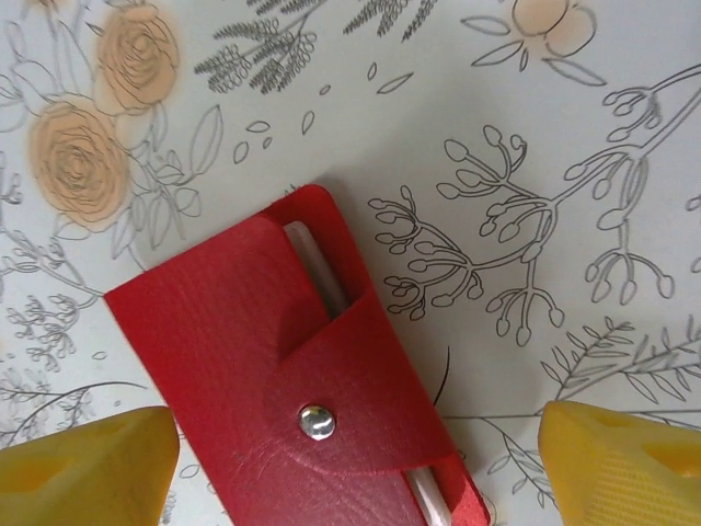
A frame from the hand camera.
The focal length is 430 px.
(1) To hide the part of the bright-red rectangular card holder at x=227, y=326, which half of the photo should you cover, the right or left?
Solution: left
(2) To shove the bright-red rectangular card holder at x=227, y=326 toward the middle of the image, which side of it do you press on, left or right?
Solution: left
